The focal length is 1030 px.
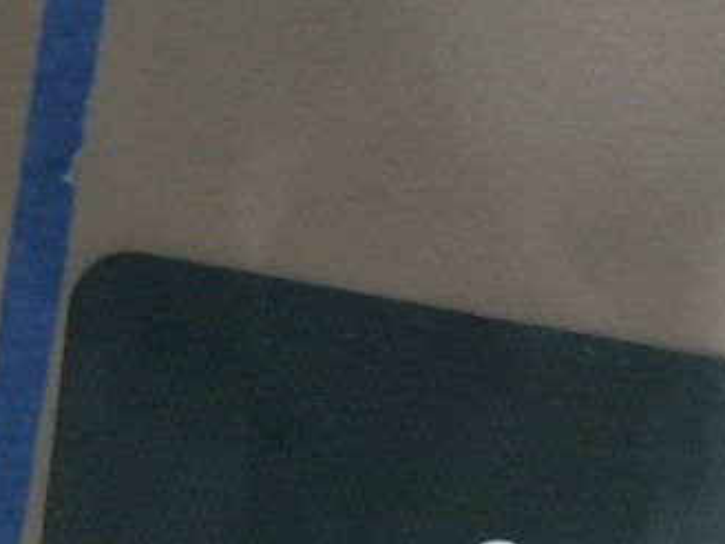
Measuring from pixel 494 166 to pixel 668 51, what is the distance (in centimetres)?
3.5

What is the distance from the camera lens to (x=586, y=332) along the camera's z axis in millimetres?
177

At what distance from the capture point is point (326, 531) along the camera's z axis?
0.185m

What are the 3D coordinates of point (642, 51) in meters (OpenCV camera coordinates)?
(0.047, -0.037, 0.171)

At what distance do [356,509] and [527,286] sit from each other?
51 millimetres

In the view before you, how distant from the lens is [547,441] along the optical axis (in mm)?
180

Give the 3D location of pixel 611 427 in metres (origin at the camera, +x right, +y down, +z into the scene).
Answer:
(0.044, 0.028, 0.179)

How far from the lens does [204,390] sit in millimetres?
183

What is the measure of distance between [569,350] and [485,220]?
0.027m

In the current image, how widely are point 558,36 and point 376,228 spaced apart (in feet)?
0.145

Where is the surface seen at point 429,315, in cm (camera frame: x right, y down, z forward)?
(1.2, 0.8, 17.9)

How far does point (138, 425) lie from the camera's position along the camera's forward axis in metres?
0.185

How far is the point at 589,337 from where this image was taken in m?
0.177

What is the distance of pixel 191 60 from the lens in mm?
176

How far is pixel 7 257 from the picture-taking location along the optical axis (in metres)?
0.182

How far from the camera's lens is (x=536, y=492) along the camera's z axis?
18.1cm

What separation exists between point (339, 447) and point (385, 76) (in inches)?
2.57

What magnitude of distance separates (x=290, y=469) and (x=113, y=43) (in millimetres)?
79
